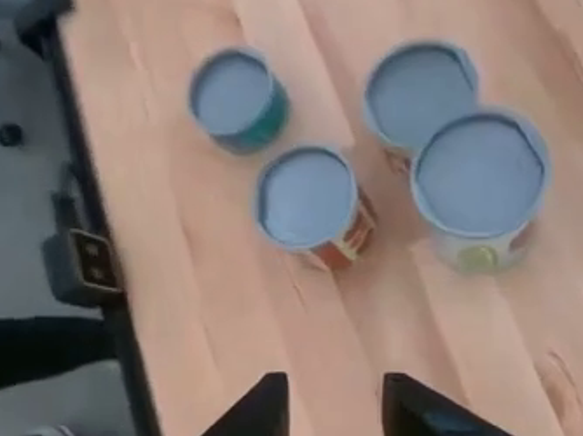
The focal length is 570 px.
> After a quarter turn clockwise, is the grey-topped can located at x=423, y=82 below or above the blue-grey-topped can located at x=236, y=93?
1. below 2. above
1
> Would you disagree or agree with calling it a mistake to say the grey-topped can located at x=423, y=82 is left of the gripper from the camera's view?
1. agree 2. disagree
1
